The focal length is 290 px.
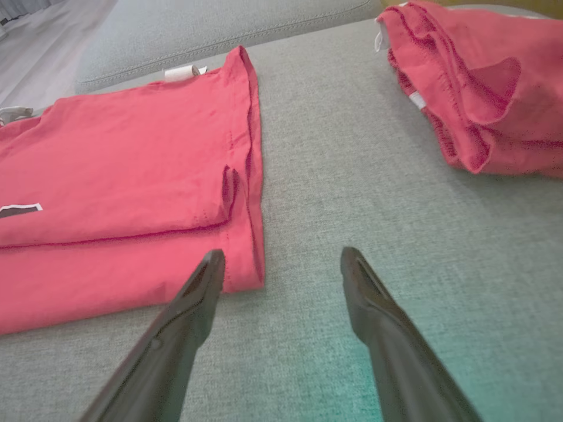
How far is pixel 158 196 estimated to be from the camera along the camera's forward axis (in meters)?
0.163

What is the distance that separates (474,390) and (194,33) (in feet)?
1.788

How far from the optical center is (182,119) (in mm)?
227

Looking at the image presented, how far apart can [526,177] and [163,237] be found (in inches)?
7.74

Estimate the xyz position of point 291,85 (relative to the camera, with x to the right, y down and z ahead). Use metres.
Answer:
(0.008, -0.100, 0.240)

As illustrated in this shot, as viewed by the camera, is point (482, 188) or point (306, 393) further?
point (482, 188)

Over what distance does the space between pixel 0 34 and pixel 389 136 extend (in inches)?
145.60

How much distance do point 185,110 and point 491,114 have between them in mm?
203

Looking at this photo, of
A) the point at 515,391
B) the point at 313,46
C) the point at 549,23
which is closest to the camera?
the point at 515,391

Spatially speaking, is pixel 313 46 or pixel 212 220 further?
pixel 313 46

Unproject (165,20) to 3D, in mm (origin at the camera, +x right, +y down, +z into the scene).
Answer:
(-195, -319, 497)

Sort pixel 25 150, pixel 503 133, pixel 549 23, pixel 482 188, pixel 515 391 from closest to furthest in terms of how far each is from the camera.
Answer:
pixel 515 391, pixel 503 133, pixel 482 188, pixel 549 23, pixel 25 150

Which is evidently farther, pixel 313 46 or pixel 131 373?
pixel 313 46

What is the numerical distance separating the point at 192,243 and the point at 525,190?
17.4cm

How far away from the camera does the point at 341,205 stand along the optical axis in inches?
6.18

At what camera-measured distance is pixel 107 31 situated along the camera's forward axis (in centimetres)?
53.6

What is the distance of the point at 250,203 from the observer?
16.1 cm

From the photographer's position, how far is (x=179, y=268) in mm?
137

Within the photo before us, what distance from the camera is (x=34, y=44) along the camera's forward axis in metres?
2.066

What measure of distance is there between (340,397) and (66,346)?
13.1cm

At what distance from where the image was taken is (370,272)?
3.63 inches

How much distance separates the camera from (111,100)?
0.255 meters

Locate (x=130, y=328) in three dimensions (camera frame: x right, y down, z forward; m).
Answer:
(-0.072, 0.056, 0.132)
